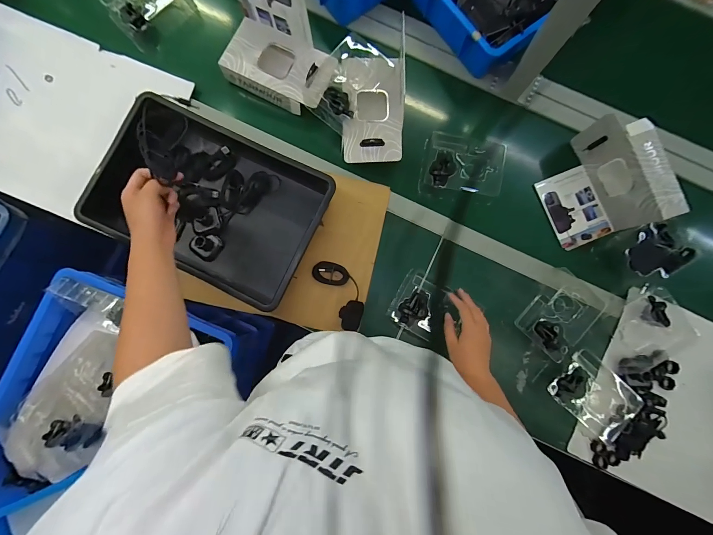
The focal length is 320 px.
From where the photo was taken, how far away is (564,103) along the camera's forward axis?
66.1 centimetres

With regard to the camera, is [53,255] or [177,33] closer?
[177,33]

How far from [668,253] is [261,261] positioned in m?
0.866

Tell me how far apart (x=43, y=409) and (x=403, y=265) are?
0.791 metres

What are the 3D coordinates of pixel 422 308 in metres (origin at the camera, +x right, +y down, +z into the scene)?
(0.130, 0.080, 0.620)

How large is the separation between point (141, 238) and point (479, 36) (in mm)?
690

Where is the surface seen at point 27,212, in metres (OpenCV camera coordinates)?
(-0.762, -0.128, 0.733)

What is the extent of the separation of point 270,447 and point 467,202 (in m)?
0.618

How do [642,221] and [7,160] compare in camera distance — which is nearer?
[642,221]

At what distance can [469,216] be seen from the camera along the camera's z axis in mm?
704

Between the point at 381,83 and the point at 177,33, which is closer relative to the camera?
the point at 381,83

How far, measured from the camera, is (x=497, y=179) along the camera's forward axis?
25.58 inches

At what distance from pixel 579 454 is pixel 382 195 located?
2.169 ft

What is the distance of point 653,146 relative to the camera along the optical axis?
0.576 m

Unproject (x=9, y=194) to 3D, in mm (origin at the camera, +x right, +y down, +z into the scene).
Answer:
(-771, -163, 705)

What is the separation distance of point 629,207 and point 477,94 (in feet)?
1.407

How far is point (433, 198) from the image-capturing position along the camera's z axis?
0.692 metres

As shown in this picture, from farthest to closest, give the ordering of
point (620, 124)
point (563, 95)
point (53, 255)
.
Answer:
point (53, 255) > point (563, 95) > point (620, 124)

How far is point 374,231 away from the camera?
0.674 m

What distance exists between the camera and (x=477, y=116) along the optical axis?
83.8cm

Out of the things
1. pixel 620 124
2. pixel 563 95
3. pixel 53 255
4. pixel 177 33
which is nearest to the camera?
pixel 620 124

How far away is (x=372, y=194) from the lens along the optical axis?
0.675 metres

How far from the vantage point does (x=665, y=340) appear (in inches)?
25.02
